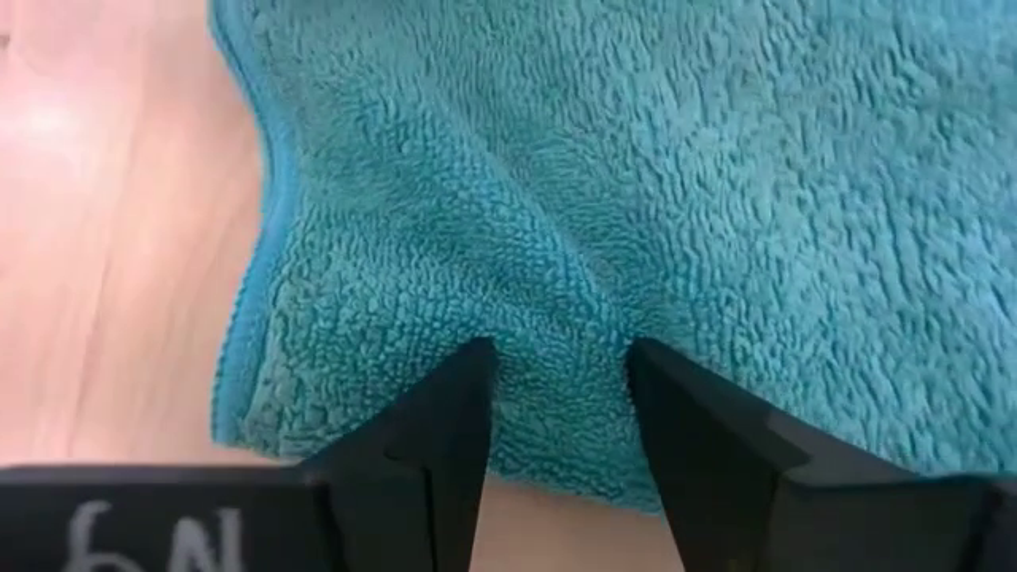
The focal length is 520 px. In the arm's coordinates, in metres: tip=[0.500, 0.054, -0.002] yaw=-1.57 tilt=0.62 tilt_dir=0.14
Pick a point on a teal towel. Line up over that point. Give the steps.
Teal towel: pixel (560, 343)
Spot straight below the gripper: (557, 375)
Error right in the picture ≈ 0.000 m
Error up in the picture ≈ 0.007 m
Picture right, in the arm's axes = (cos(yaw), sin(yaw)) = (cos(-1.57), sin(-1.57)) = (0.001, -1.000)
Picture up, in the arm's axes = (-sin(yaw), cos(yaw)) = (1.000, 0.001)
Move = error right × picture right + error up × picture up = 0.000 × (0.001, -1.000) + 0.007 × (1.000, 0.001) = (0.007, 0.000) m
New position = tip + move = (0.500, 0.054) + (0.007, 0.000) = (0.507, 0.054) m
Length of the move = √(0.007² + 0.000²) = 0.007 m
Lined up before the move (within 0.02 m)? 0.007 < 0.02, so yes
